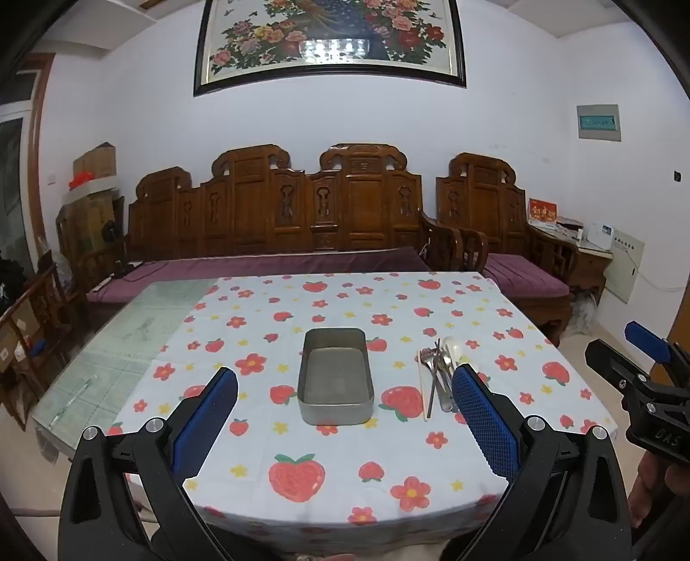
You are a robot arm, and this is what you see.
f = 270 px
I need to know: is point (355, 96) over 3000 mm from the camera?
no
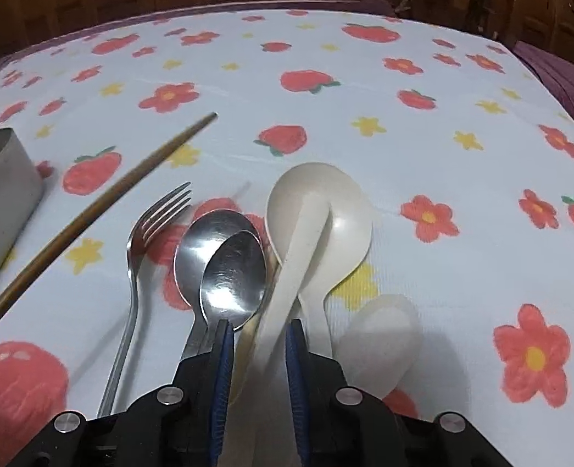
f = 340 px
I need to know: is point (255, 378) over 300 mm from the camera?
no
